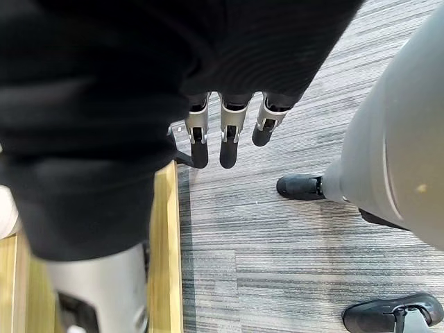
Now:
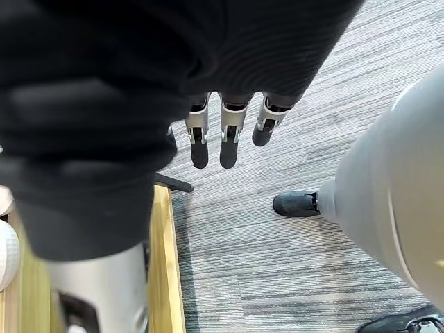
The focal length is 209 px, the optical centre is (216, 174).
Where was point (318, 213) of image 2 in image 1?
[321, 196]
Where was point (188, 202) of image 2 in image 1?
[193, 177]
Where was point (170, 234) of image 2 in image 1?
[173, 205]
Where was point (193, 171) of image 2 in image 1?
hidden
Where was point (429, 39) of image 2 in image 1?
out of view
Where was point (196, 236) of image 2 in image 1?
[198, 211]
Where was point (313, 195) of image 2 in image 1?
[318, 179]
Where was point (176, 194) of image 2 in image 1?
[182, 168]
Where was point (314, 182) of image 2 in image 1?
[321, 167]
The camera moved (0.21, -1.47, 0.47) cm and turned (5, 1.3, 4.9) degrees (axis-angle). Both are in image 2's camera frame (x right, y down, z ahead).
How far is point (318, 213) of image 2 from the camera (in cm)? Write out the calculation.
Same point in image 1: (321, 196)
Lens distortion: small
With the camera's turn undone = (321, 196) rotated by (-5, -1.3, -4.9) degrees = (319, 205)
Shift in y = 205 - 213 = -8 px, too small to triangulate
Depth by eye ~ 49.7 cm
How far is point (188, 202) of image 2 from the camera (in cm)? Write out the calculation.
Same point in image 1: (193, 177)
Lens distortion: small
With the camera's turn undone = (193, 177) rotated by (-5, -1.3, -4.9) degrees = (189, 198)
Shift in y = 198 - 202 = -4 px, too small to triangulate
Depth by eye ~ 67.1 cm
